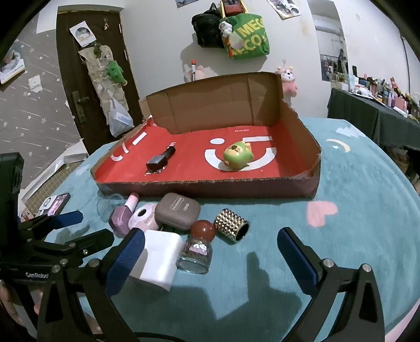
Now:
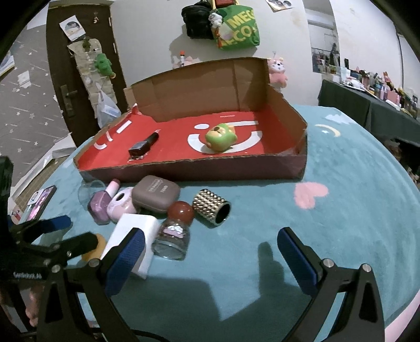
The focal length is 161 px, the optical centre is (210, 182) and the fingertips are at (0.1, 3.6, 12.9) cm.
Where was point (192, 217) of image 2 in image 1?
[214, 235]
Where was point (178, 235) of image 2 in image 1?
[203, 253]
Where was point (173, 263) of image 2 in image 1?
[196, 277]
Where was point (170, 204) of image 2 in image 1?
[192, 222]
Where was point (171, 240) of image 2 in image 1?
[195, 257]
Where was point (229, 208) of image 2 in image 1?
[248, 227]
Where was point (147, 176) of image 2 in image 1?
[168, 193]
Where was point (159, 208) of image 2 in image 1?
[181, 225]
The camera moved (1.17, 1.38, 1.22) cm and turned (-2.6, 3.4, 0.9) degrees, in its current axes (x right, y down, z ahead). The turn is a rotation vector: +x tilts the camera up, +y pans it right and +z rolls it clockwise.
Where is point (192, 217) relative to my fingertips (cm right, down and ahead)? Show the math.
Match in image 1: (214, 235)
Lens distortion: small
Without the rotation = (214, 235) rotated by (2.6, -3.4, -0.9) degrees = (205, 227)
Shift in x = 205 - 192 = 13 px
Pixels from centre = 205 - 210 = -5 px
Depth = (focal length * move right - pixels from centre * move ahead) / shift = (161 * 1.17 - (-5) * 1.22) / 13 = (188.37 - (-6.1)) / 13 = 194.47 / 13 = 15.0 cm
Right of the camera = (x - centre x) * depth / focal length = (192 - 210) * 15.0 / 161 = -1.7 cm
Down from the camera = (y - centre y) * depth / focal length = (217 - 182) * 15.0 / 161 = 3.3 cm
From the fingertips = (right, down, depth) - fingertips = (-1.7, 3.3, 15.0) - (0.1, 3.6, 12.9) = (-1.8, -0.3, 2.1) cm
Between the fingers? no
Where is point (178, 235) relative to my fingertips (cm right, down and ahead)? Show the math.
Match in image 1: (203, 253)
Lens distortion: small
Without the rotation = (203, 253) rotated by (2.6, -3.4, -0.9) degrees = (195, 245)
Shift in x = 195 - 178 = 17 px
Pixels from centre = 195 - 210 = -15 px
Depth = (focal length * move right - pixels from centre * move ahead) / shift = (161 * 1.17 - (-15) * 1.22) / 17 = (188.37 - (-18.3)) / 17 = 206.67 / 17 = 12.2 cm
Right of the camera ≈ -2.5 cm
Down from the camera ≈ 4.2 cm
From the fingertips = (right, down, depth) - fingertips = (-2.5, 4.2, 12.2) - (0.1, 3.6, 12.9) = (-2.6, 0.6, -0.7) cm
Between the fingers? maybe
